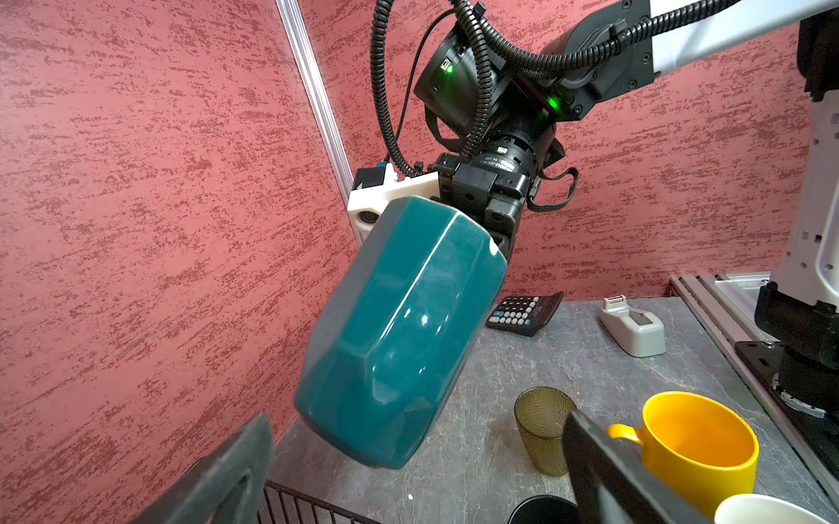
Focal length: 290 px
| the amber tumbler L/R | right |
| end effector to the amber tumbler axial (mm) | 208 |
